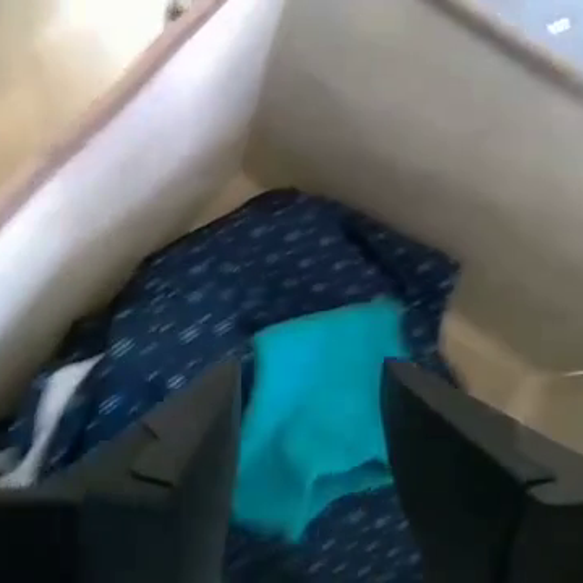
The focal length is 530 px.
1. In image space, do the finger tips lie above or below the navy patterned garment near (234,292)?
Below.
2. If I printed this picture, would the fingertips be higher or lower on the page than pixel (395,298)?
Lower.
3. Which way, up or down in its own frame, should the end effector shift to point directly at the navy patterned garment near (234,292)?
Down.
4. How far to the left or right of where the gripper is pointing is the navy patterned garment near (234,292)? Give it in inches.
Left 1.1 in.
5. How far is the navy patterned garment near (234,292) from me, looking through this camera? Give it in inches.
10.0 in.
